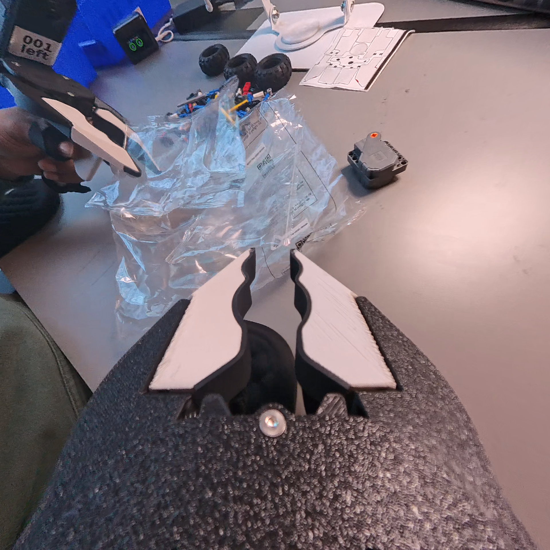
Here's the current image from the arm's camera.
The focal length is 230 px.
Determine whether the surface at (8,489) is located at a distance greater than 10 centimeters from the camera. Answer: yep
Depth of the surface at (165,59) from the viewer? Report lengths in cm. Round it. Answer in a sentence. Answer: It's roughly 52 centimeters from the lens.
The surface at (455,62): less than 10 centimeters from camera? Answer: nope
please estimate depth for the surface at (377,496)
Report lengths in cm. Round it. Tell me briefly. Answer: Looks like 4 centimeters.
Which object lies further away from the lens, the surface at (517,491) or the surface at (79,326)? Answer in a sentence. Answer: The surface at (79,326) is further away.
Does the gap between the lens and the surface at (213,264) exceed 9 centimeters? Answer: yep
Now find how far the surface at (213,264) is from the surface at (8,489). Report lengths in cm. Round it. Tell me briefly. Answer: Roughly 22 centimeters.
